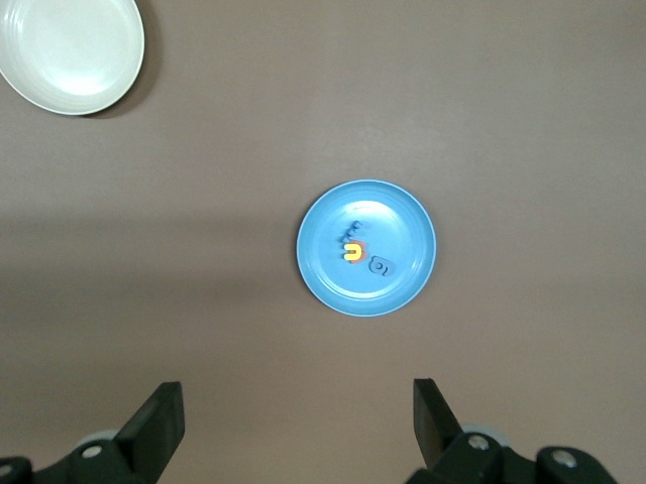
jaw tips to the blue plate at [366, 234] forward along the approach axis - 0.41 m
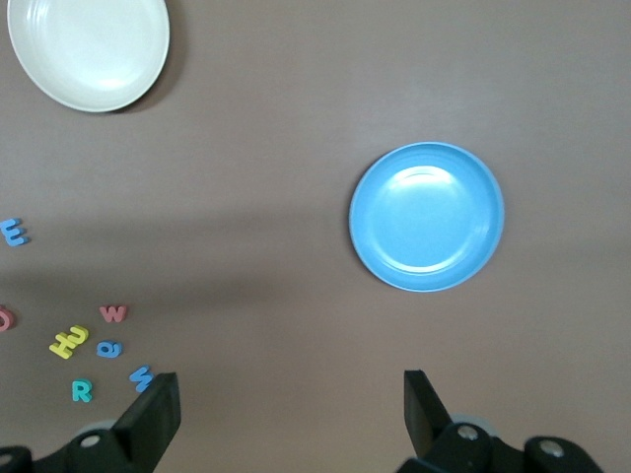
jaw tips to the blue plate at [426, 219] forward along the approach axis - 0.36 m
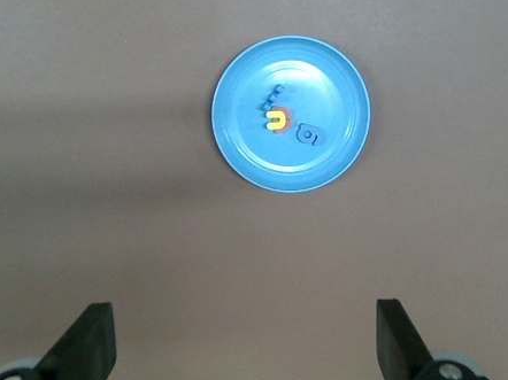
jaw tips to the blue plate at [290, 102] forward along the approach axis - 0.42 m
